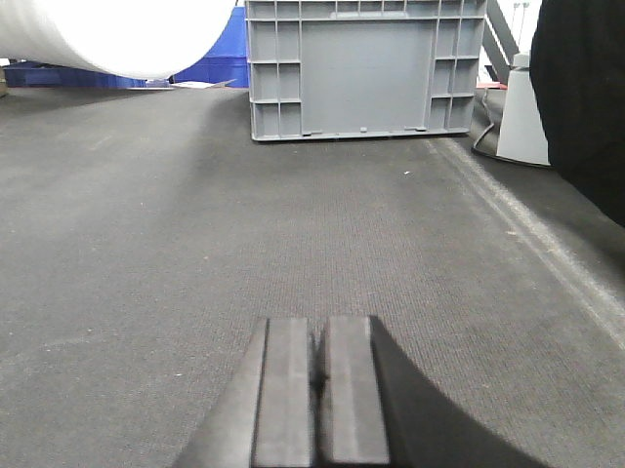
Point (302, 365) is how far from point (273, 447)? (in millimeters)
It comes to 23 mm.
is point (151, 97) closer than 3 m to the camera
Yes.
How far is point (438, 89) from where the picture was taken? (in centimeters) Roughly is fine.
Depth: 82 cm.
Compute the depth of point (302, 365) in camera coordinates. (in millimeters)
Somewhere near 95 mm.
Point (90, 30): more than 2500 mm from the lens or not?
No.
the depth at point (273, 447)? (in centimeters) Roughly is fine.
I'd estimate 7 cm.
